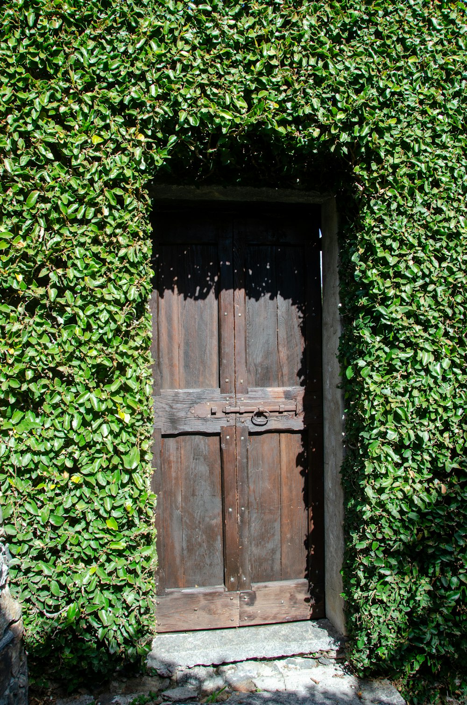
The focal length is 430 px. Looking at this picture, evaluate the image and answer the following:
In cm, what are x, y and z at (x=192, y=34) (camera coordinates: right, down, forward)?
(-20, -152, 204)

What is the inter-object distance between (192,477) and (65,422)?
0.93 meters

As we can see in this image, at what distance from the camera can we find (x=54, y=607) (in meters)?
2.05

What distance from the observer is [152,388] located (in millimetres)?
2270

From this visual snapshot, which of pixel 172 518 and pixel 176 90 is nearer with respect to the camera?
pixel 176 90

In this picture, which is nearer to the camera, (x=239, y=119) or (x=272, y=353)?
(x=239, y=119)

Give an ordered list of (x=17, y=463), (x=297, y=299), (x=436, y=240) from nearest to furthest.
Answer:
(x=17, y=463)
(x=436, y=240)
(x=297, y=299)

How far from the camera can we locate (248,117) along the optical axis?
2.10 meters

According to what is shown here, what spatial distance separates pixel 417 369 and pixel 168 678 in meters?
2.12

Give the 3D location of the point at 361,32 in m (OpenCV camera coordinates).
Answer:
(0.65, -1.62, 2.17)

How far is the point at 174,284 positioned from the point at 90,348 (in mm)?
790

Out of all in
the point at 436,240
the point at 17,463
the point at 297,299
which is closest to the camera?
the point at 17,463

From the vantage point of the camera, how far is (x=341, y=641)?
2482 millimetres

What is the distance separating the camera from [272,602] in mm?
2656

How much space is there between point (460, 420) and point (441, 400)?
0.18 metres

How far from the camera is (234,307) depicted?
267cm

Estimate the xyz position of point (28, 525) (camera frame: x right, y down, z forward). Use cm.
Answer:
(-97, 82, 203)

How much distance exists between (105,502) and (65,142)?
170cm

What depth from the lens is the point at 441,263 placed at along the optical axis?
2303 mm

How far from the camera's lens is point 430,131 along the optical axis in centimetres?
227

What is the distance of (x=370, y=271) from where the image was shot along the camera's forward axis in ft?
7.41

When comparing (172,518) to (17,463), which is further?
(172,518)

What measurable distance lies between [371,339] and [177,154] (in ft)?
4.62
